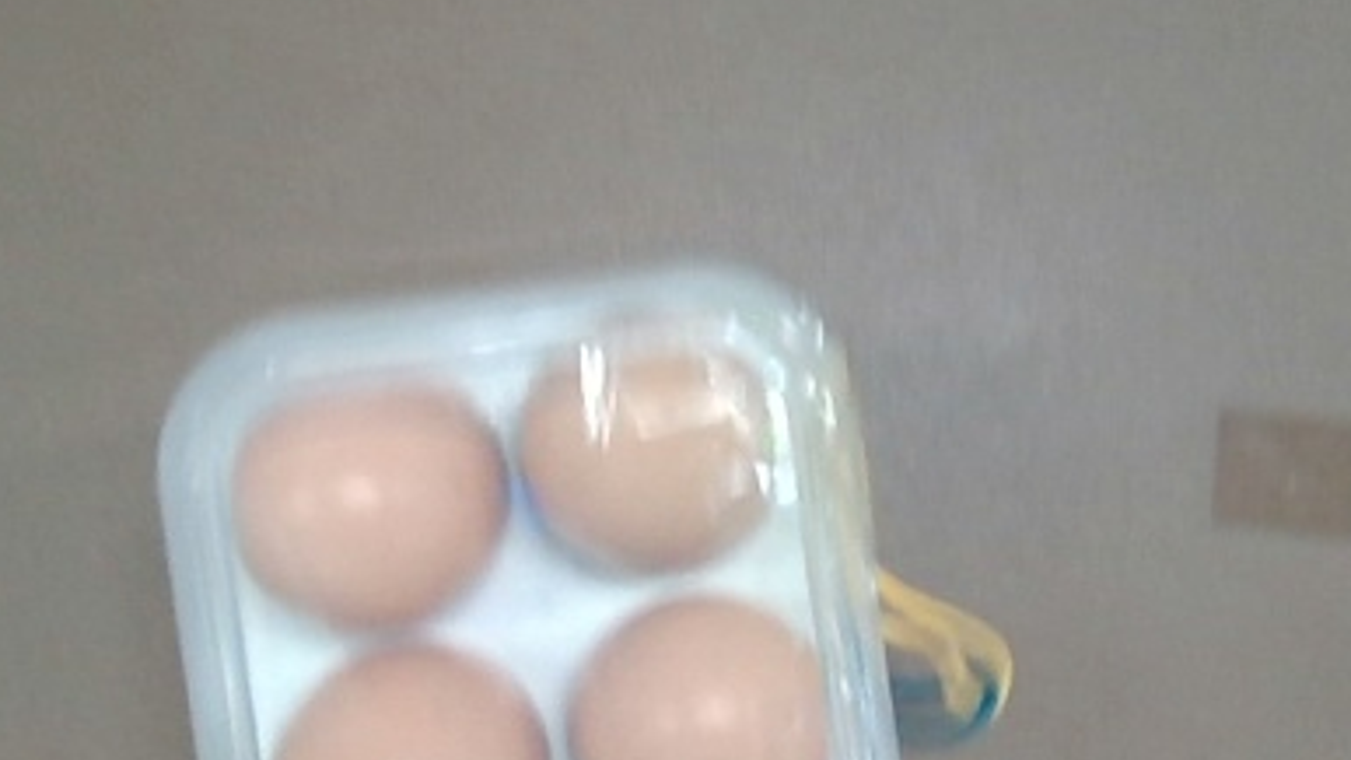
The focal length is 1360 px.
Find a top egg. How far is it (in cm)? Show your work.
Position in the image: (635, 446)
Opposite edges: (518, 451), (763, 466)
Size in the image = √((763 − 518)² + (466 − 451)²) = 245 px
Physical size ≈ 3.7 cm
Distance from the camera = focal length × physical size / size in the image = 1360 × 3.7 / 245 = 20.5 cm
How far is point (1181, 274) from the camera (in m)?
0.263
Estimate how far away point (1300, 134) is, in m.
0.268
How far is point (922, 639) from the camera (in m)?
0.250
